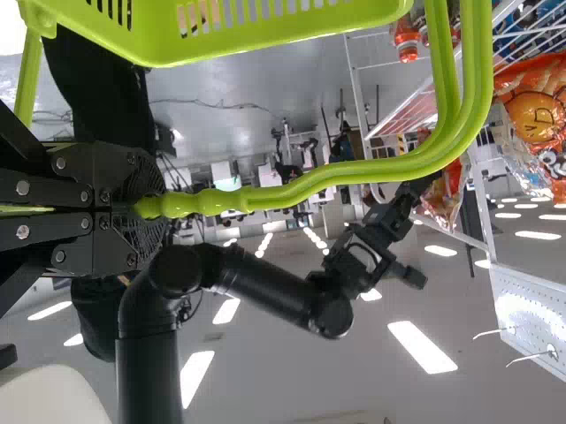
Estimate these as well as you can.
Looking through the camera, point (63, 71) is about 120.0 centimeters away.
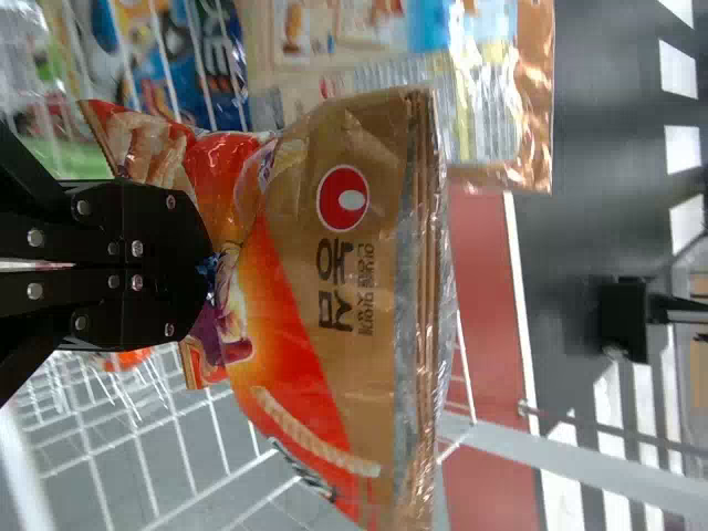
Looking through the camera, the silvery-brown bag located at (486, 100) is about 22.6 centimeters away.
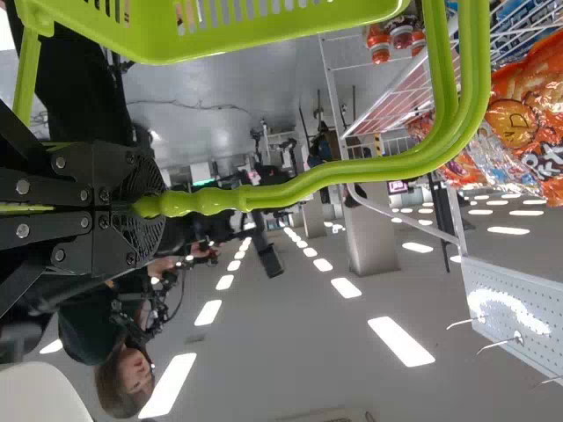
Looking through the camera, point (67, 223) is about 13.5 centimeters away.
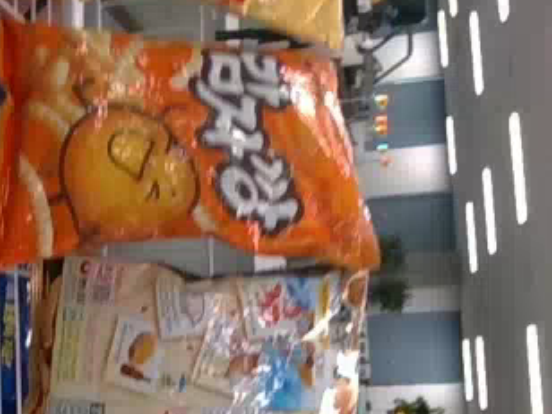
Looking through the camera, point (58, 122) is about 38.3 centimeters away.
